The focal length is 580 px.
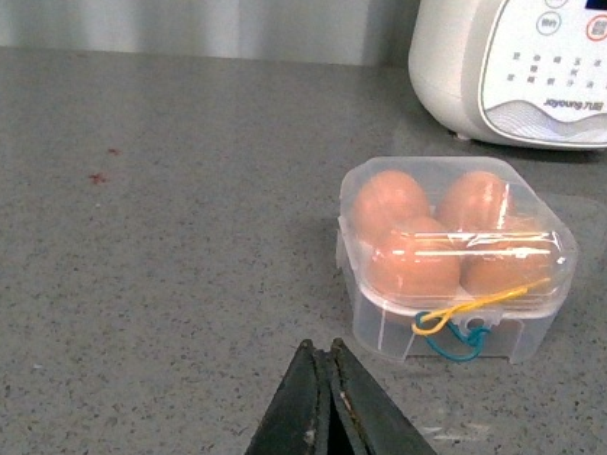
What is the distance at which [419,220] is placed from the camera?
0.889 ft

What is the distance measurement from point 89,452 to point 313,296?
14.0cm

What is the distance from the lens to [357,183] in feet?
1.015

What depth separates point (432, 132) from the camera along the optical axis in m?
0.547

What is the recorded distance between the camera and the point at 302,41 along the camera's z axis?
708 mm

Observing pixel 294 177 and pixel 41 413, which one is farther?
pixel 294 177

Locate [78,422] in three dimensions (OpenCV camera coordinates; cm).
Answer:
(-9.0, 7.8, 22.3)

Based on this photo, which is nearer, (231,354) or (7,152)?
(231,354)

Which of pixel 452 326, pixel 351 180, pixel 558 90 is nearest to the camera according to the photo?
pixel 452 326

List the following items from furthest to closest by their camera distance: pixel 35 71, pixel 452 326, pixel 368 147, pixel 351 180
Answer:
pixel 35 71 → pixel 368 147 → pixel 351 180 → pixel 452 326

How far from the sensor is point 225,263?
13.03 inches

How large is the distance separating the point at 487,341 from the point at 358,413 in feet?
0.689

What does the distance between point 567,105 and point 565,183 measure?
61 mm

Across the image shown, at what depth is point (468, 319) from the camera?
0.841 ft

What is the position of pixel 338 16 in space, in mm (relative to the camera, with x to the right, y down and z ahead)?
(40, -250, 695)

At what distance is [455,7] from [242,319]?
328 millimetres

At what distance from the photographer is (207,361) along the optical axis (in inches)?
10.22

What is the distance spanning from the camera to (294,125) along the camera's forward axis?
0.538m

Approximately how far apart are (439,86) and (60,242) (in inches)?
13.30

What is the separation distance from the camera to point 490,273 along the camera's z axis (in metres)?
0.257

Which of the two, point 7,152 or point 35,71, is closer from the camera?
point 7,152

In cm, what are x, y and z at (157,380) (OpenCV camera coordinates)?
(-6.4, 6.6, 24.6)

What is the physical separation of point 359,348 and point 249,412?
6.7 cm
